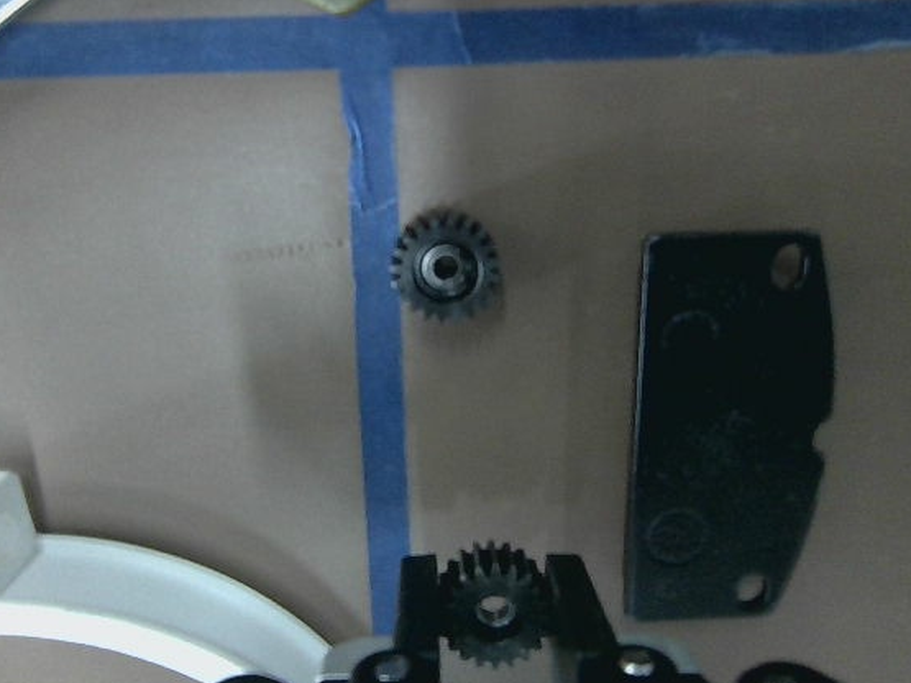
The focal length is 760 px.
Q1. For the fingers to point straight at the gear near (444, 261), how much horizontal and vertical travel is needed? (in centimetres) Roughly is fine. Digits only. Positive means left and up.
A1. 1, 7

